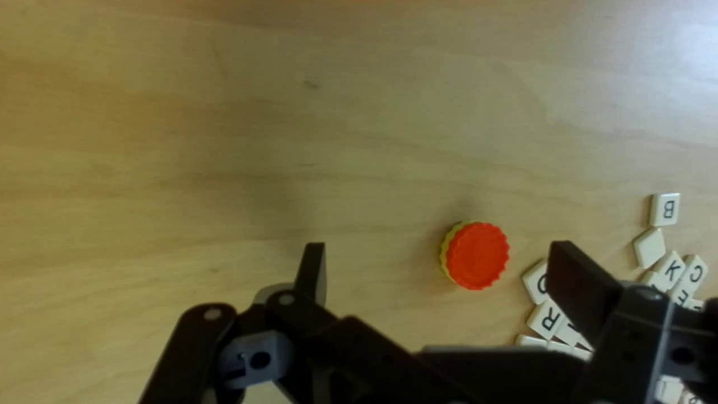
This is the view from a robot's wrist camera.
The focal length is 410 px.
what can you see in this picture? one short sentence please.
a red and yellow round disc, a bunch of white letter tiles and a black gripper over a light wooden surface.
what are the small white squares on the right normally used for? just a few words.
spelling words in a game
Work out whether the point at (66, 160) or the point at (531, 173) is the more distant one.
The point at (531, 173)
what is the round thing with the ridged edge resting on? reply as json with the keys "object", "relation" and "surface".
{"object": "round ridged disc", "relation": "on", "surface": "wooden surface"}
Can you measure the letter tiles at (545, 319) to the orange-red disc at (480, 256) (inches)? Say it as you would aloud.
Three inches
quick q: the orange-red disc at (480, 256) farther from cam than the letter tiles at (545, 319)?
No
